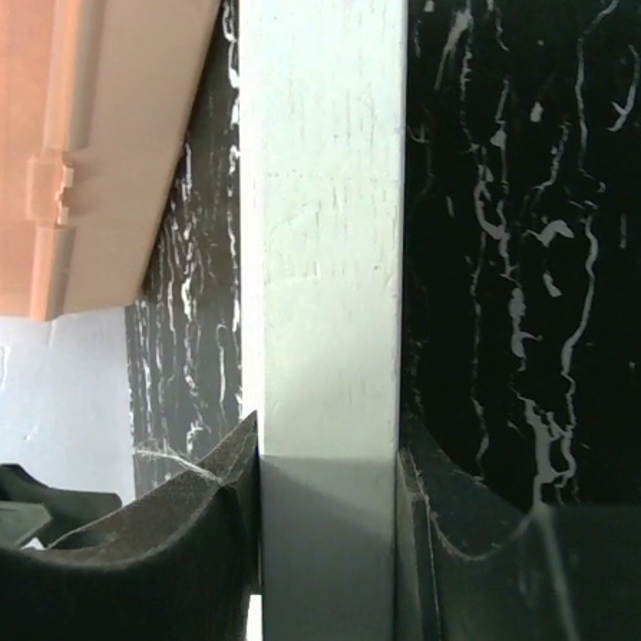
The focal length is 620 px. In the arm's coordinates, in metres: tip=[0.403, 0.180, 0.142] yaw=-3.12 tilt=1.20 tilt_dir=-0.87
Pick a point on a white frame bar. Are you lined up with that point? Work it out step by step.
White frame bar: at (323, 46)
Going straight down, the gripper lands at: (636, 387)
Offset right in the image ≈ 0.043 m, ignoring height (the point only appears left of the landing spot because of the viewpoint)
Offset up in the image ≈ 0.068 m
Image right, in the arm's axes = (cos(yaw), sin(yaw)) = (cos(-3.12), sin(-3.12)) = (-1.000, -0.022)
Image up, in the arm's axes = (-sin(yaw), cos(yaw)) = (0.022, -1.000)
Move = offset right × image right + offset up × image up = 0.043 × (-1.000, -0.022) + 0.068 × (0.022, -1.000) = (-0.042, -0.069) m
Target = tip + move = (0.403, 0.180) + (-0.042, -0.069) = (0.361, 0.111) m
Length of the move = √((-0.042)² + (-0.069)²) = 0.081 m
Lined up (within 0.02 m)? 0.081 ≥ 0.02, so no
